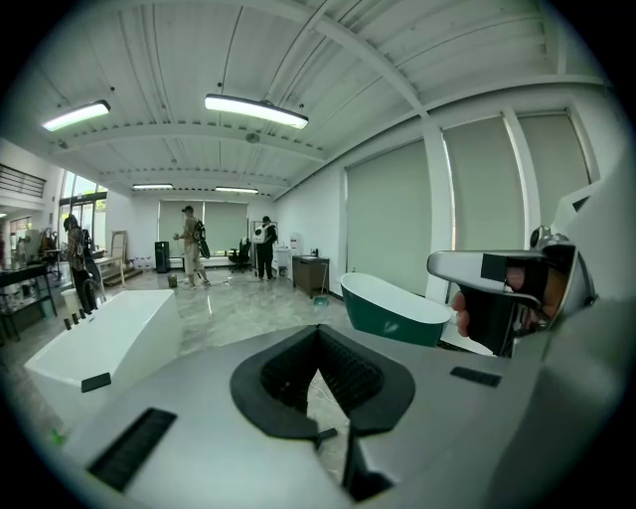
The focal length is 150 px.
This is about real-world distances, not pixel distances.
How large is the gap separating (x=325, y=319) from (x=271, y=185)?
3847mm

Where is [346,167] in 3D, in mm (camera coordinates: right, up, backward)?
(596, 1671, -2749)

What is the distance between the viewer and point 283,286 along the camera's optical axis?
3.490m

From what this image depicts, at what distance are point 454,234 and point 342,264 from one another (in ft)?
6.299

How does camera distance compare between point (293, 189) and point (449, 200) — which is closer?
point (449, 200)

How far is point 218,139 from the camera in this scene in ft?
5.691

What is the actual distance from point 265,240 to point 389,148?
3260mm

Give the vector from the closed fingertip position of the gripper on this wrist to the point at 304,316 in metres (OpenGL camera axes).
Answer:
(-0.186, -0.935, -2.042)

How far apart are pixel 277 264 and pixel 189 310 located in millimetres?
2818

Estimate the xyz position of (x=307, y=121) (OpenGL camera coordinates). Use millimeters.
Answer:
(-107, 1569, -1490)

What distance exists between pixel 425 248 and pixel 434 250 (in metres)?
0.233

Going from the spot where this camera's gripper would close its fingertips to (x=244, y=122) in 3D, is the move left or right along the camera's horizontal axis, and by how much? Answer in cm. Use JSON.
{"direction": "left", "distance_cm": 108.4}

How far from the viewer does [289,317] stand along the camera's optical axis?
2094mm

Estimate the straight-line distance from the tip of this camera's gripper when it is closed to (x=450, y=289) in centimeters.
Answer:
214.3

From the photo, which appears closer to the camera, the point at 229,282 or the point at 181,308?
the point at 181,308

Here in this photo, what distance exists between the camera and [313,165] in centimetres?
319.6

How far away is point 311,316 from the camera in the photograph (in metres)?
2.156

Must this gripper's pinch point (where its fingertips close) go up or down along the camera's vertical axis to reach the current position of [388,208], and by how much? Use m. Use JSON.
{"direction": "up", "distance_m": 0.707}

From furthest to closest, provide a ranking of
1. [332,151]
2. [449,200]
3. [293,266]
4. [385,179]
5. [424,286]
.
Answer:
[293,266] > [332,151] > [385,179] > [424,286] > [449,200]

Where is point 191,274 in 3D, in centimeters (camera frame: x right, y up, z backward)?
(-288.2, -55.0, -286.2)

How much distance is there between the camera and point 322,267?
2957 millimetres

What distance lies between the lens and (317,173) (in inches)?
133.90

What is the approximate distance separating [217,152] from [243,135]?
1062 millimetres

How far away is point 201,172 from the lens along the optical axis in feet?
9.938

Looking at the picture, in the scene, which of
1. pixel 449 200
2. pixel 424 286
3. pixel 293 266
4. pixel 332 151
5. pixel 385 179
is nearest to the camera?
pixel 449 200

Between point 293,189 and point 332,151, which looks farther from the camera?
point 293,189

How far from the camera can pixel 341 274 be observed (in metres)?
2.878
